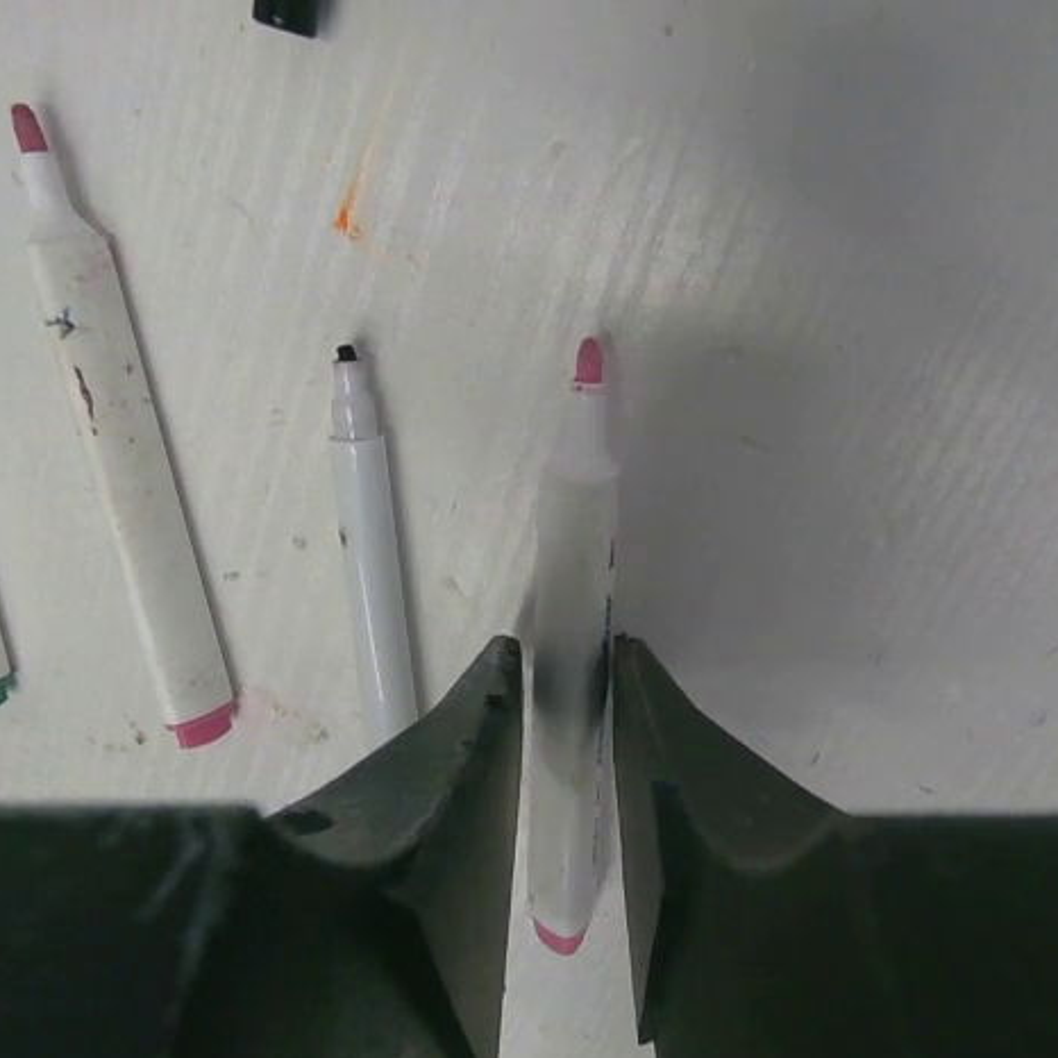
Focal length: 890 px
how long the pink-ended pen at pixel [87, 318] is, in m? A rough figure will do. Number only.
0.11

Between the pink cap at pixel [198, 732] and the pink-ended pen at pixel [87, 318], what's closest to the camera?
pink-ended pen

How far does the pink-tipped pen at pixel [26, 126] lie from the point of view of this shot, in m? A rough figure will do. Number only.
0.14

